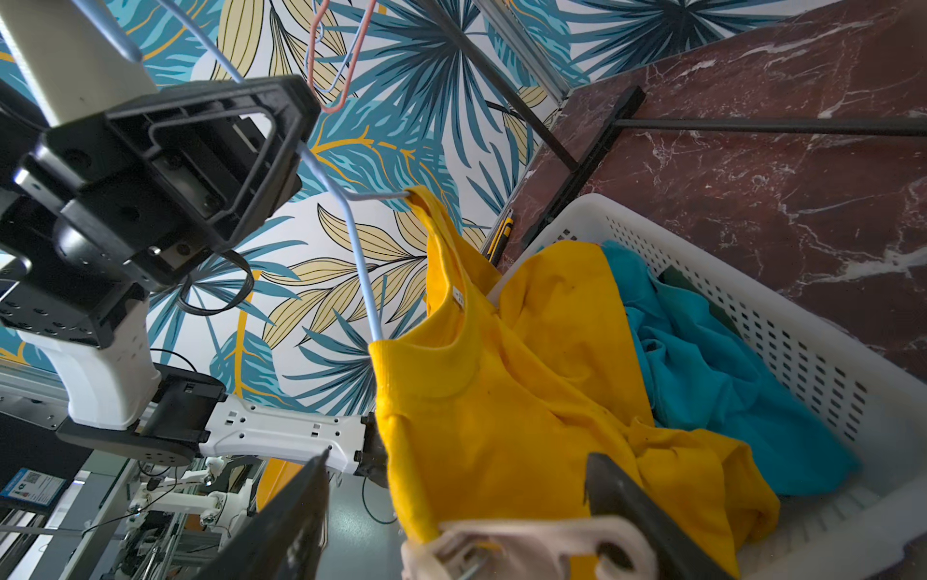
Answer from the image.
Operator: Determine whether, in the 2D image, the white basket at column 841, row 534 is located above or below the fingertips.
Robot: In the 2D image, the white basket at column 841, row 534 is below the fingertips.
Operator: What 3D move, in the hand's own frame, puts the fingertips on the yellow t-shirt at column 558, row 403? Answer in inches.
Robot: The TCP reaches the yellow t-shirt at column 558, row 403 after a tool-frame translation of 2.8 inches to the right, 3.3 inches down and 4.3 inches forward.
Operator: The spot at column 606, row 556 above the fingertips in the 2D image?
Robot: No.
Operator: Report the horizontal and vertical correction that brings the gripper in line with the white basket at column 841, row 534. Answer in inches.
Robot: I'd say 7.4 inches to the right and 3.4 inches down.
